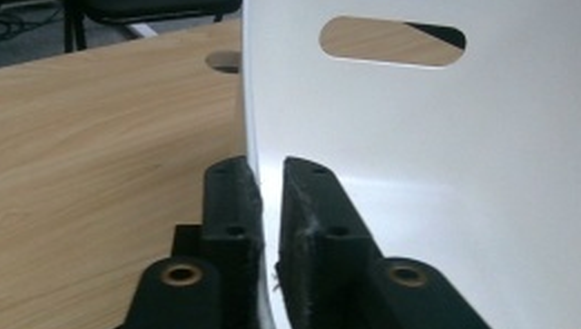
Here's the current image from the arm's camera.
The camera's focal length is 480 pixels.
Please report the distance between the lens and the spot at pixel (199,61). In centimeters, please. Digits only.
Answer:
45.6
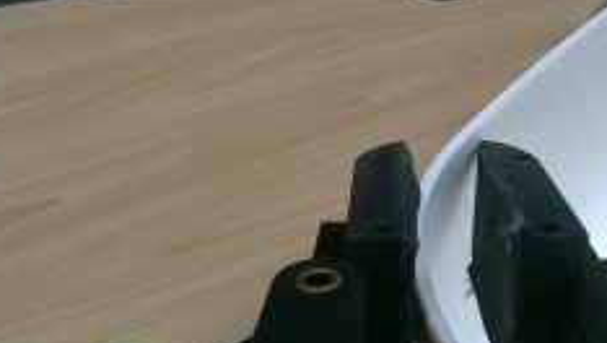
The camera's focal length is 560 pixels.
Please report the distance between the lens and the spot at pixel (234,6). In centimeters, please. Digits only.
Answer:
42.4
